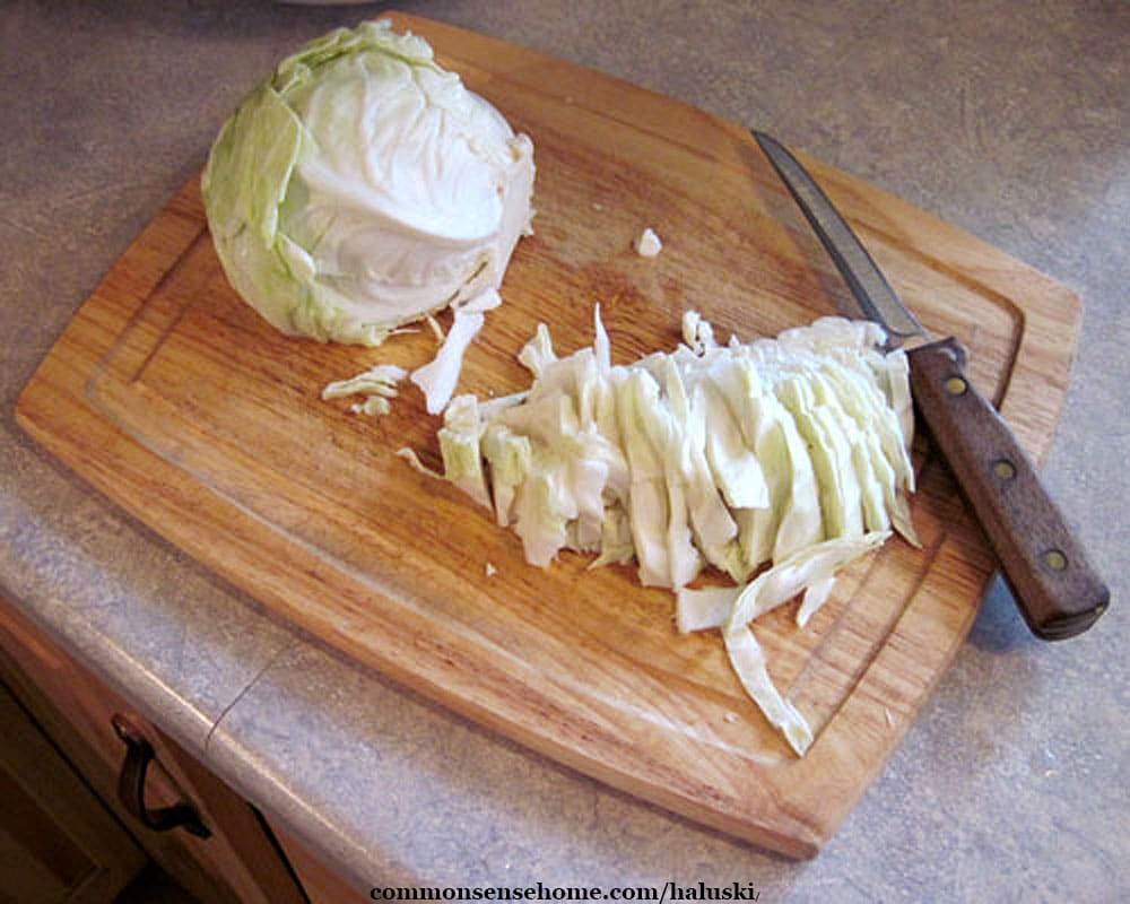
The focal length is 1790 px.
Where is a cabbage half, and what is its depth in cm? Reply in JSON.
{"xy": [365, 190], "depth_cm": 75.9}
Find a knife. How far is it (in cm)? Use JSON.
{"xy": [965, 434], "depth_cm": 72.6}
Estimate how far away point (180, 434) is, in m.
0.761
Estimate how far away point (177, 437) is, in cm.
76.0
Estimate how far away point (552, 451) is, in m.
0.722
